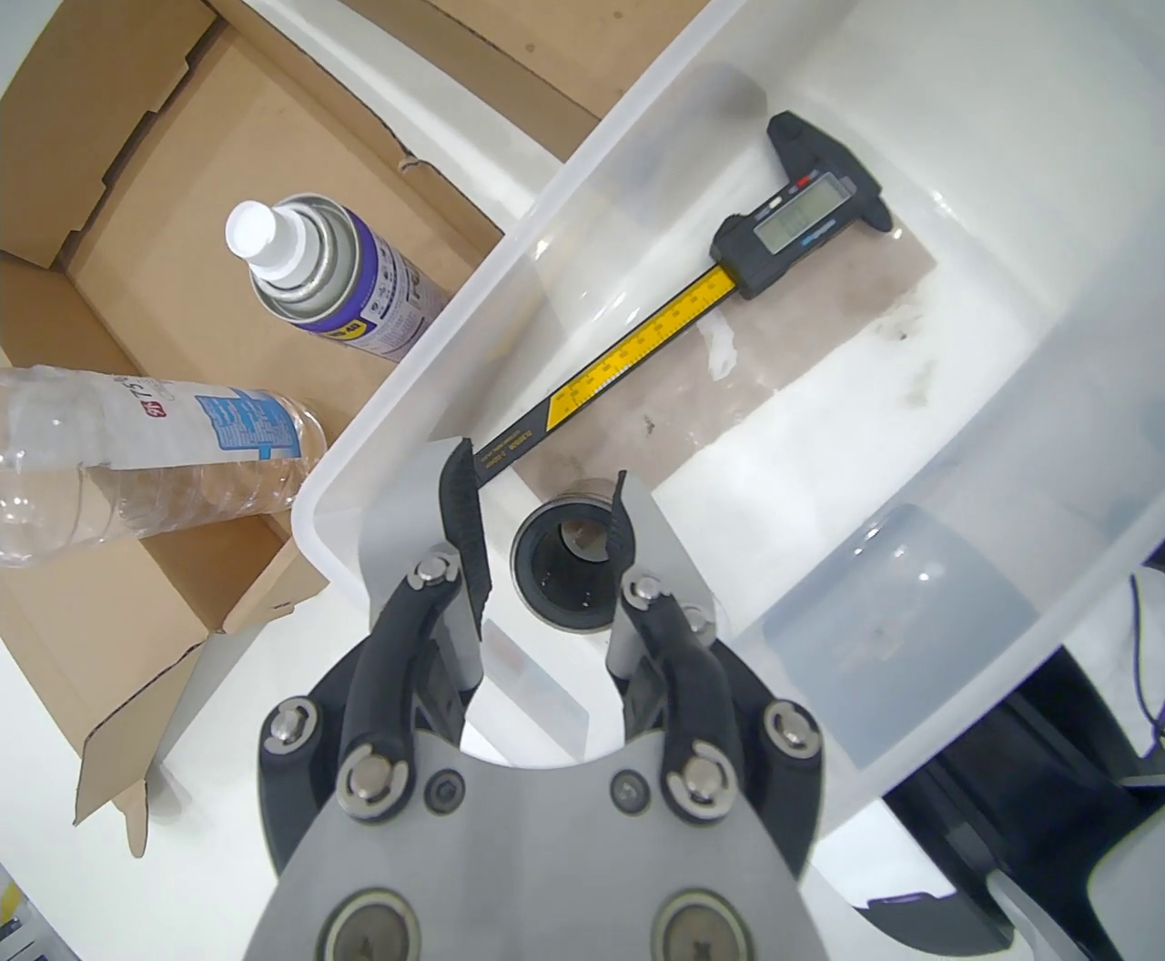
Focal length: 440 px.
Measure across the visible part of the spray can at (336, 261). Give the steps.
Real span ≈ 4.2 cm
Edge pixels: (286, 321), (366, 226)
Span in pixels = √((366 − 286)² + (321 − 226)²) = 124 px
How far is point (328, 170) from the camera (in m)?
0.236
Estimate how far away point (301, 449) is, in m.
0.223
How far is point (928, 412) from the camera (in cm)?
19.6
